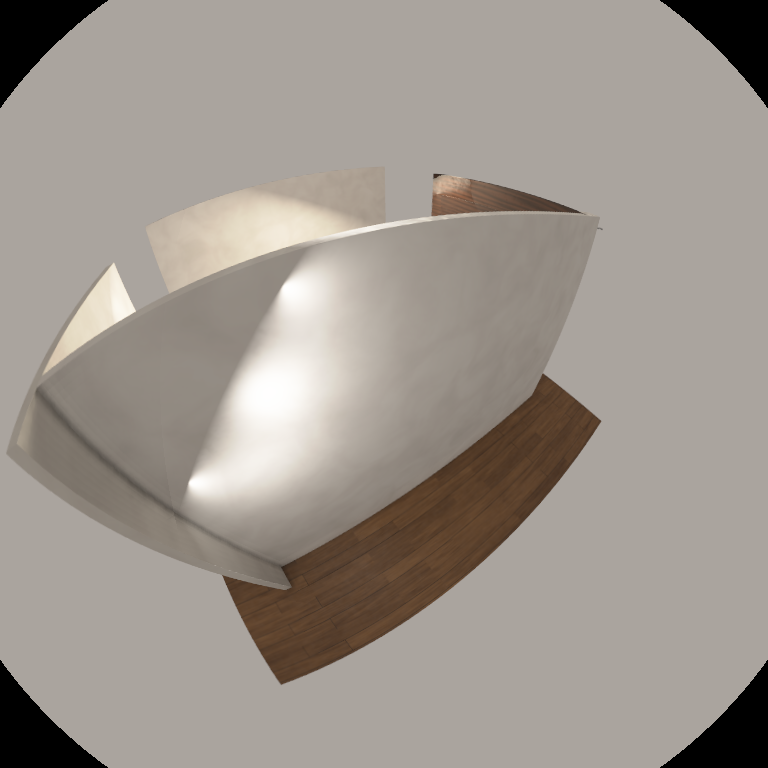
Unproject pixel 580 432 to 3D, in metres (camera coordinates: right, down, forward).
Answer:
(2.565, 0.633, 3.073)

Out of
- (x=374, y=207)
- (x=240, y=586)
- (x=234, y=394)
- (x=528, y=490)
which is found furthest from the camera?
(x=374, y=207)

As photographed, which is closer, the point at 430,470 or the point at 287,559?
the point at 287,559

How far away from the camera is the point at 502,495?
261.2cm

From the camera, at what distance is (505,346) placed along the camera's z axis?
196.3cm

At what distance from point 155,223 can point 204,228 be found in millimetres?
709

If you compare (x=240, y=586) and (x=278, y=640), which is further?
(x=240, y=586)

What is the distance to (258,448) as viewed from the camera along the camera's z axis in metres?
1.10

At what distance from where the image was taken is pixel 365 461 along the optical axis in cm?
173.1

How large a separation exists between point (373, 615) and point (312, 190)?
512.9 cm

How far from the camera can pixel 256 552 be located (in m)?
1.68

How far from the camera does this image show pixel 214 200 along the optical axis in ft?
8.87

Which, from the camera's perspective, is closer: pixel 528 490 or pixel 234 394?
pixel 234 394

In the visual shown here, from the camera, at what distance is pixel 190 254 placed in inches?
116.17

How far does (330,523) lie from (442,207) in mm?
3480

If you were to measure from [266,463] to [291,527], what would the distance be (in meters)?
0.84

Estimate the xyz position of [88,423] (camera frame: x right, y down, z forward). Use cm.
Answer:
(-92.9, 12.4, 54.2)

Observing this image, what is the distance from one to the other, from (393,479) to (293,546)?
100.7 cm

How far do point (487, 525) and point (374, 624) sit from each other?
1.40 meters

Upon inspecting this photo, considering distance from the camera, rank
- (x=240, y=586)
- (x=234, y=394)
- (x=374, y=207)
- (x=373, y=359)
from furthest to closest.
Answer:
(x=374, y=207) > (x=240, y=586) > (x=373, y=359) > (x=234, y=394)

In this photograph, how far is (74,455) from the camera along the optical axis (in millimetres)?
471

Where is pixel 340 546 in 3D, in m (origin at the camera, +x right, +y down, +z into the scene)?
(-0.401, 1.499, 2.316)

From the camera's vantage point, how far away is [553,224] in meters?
1.38
